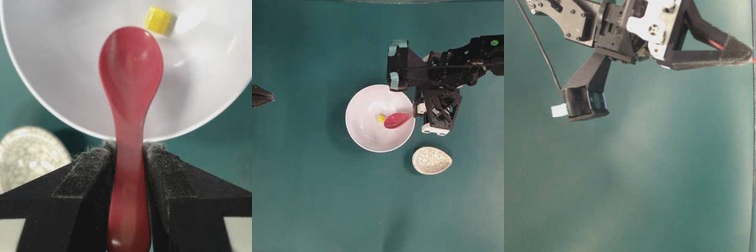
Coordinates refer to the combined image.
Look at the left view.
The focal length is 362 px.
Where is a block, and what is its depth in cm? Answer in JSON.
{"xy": [158, 21], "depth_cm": 24.2}
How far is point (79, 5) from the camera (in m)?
0.25
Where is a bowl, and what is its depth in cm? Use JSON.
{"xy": [227, 73], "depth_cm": 22.0}
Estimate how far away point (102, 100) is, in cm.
24.4
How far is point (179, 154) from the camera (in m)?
0.28
